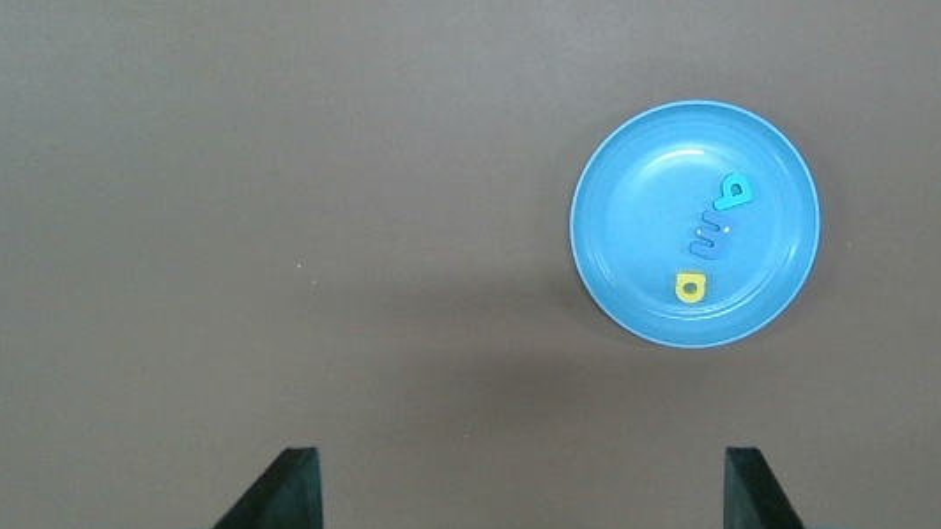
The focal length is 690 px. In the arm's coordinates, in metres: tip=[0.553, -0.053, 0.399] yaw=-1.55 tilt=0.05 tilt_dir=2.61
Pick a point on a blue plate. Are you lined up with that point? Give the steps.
Blue plate: pixel (694, 209)
Going straight down, the gripper lands at: (568, 216)
Error right in the picture ~ 0.102 m
Error up in the picture ~ 0.004 m
Picture right, in the arm's axes = (cos(yaw), sin(yaw)) = (cos(-1.55), sin(-1.55)) = (0.021, -1.000)
Picture up, in the arm's axes = (-sin(yaw), cos(yaw)) = (1.000, 0.021)
Move = error right * picture right + error up * picture up = 0.102 * (0.021, -1.000) + 0.004 * (1.000, 0.021) = (0.006, -0.102) m
Target = tip + move = (0.553, -0.053) + (0.006, -0.102) = (0.559, -0.155) m
Length of the move = sqrt(0.006**2 + (-0.102)**2) = 0.102 m
Lined up (within 0.02 m)? 0.102 >= 0.02, so no
